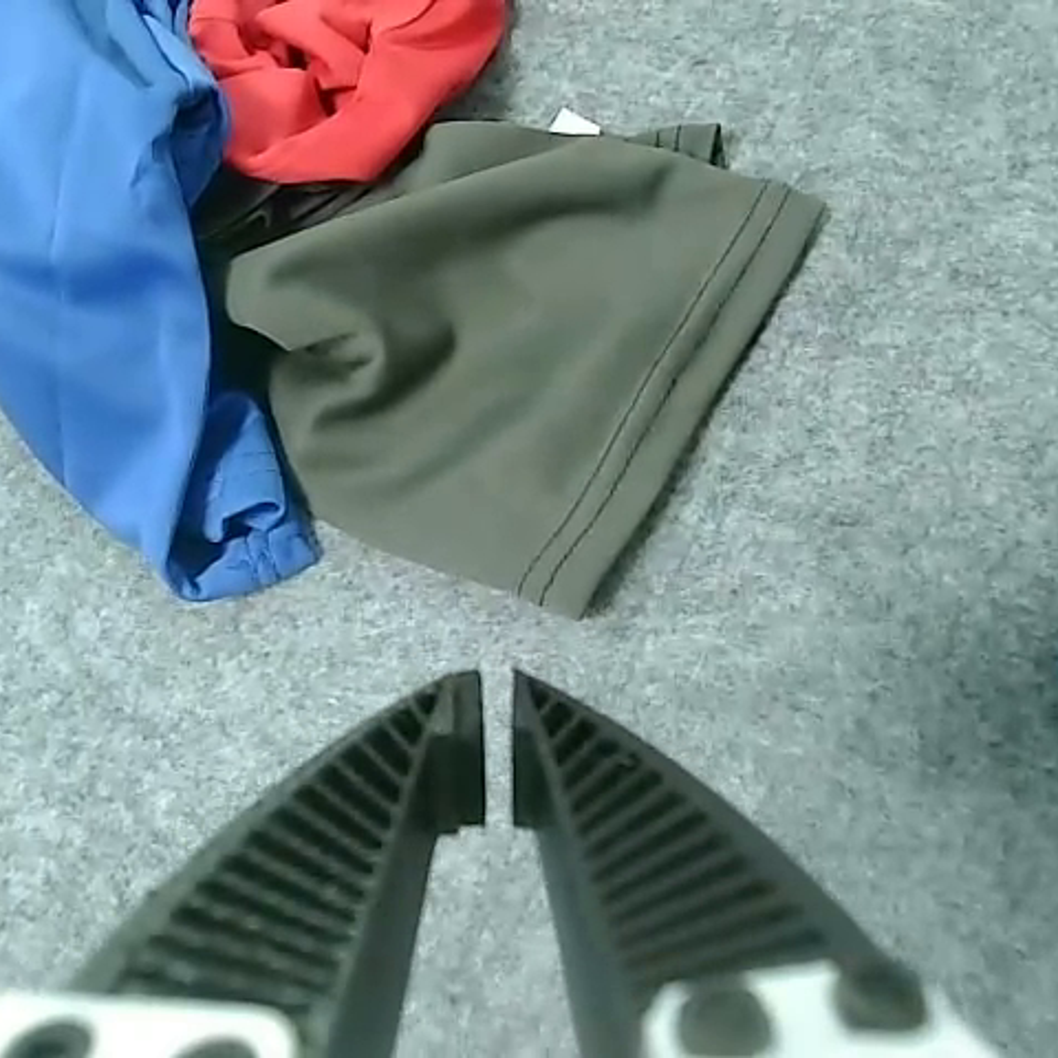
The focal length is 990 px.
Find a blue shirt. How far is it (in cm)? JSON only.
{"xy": [36, 245], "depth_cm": 27.7}
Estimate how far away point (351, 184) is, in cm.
30.2
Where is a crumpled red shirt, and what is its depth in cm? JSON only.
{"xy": [344, 76], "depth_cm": 30.3}
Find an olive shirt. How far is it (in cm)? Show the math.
Pixel: (499, 375)
Endpoints: (336, 525), (572, 135)
Size in pixels = sqrt((572 - 336)**2 + (525 - 135)**2) = 456 px
Real size ~ 13.5 cm
Distance = focal length * real size / size in pixels = 990 * 13.5 / 456 = 29.3 cm
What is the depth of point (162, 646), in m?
0.30
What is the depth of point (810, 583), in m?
0.27
